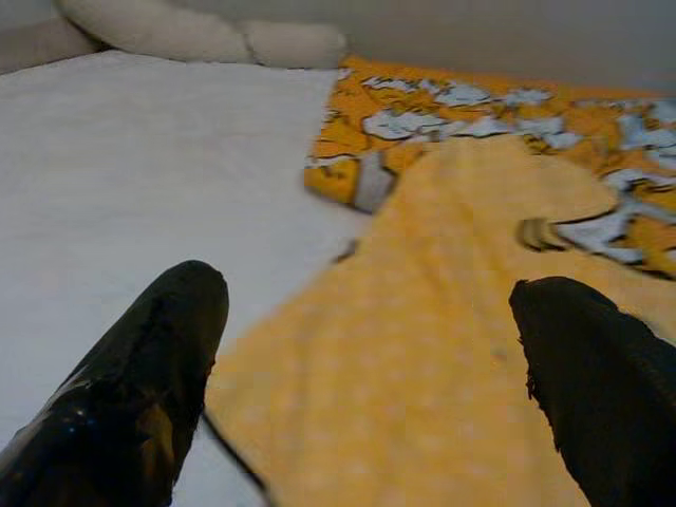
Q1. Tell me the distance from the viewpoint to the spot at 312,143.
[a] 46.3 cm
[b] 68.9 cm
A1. [b] 68.9 cm

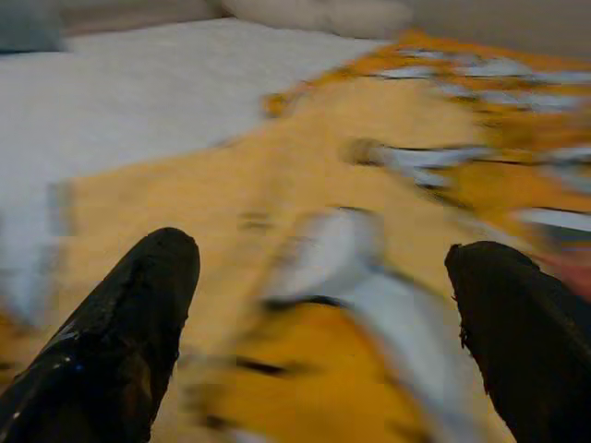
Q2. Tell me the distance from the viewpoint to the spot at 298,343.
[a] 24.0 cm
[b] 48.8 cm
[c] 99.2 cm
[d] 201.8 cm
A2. [a] 24.0 cm

